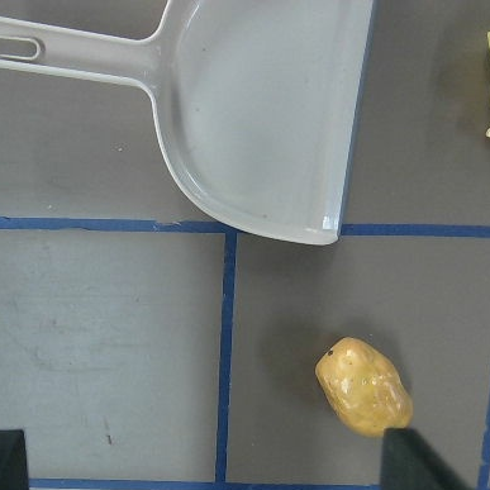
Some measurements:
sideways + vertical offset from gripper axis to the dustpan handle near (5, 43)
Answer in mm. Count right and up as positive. (-126, 162)
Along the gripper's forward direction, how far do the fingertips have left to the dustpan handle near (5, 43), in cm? 28.8
